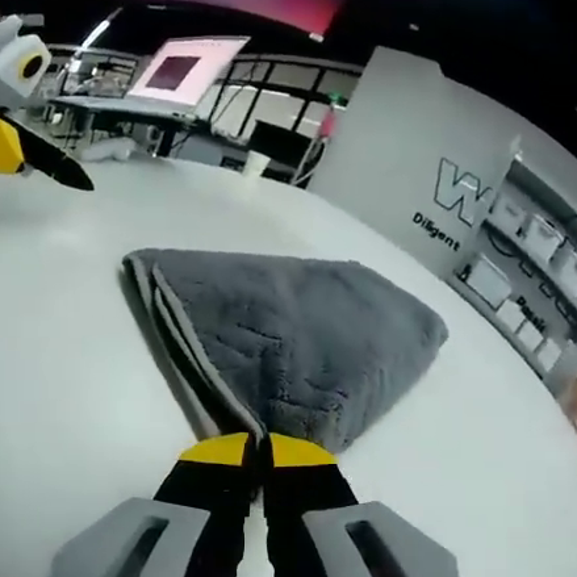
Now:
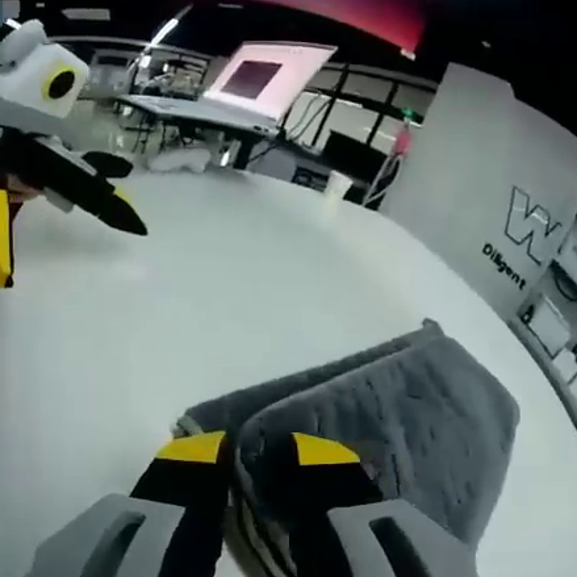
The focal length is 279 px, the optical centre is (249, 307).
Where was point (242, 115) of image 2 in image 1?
[163, 105]
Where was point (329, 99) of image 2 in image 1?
[255, 90]
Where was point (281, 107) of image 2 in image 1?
[198, 95]
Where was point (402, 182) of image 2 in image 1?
[327, 162]
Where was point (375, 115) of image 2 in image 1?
[301, 102]
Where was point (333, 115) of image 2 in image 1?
[259, 105]
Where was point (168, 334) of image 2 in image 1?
[101, 266]
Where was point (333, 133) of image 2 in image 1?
[259, 123]
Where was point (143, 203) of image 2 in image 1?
hidden
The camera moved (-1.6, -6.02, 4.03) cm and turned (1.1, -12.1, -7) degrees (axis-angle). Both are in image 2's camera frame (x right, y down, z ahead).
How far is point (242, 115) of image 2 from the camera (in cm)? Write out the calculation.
Match in image 1: (163, 105)
Lens distortion: too large to triangulate
Depth by eye ≈ 48.5 cm
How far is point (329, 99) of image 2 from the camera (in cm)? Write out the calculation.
Match in image 1: (255, 90)
Lens distortion: too large to triangulate
Depth by eye ≈ 344.8 cm
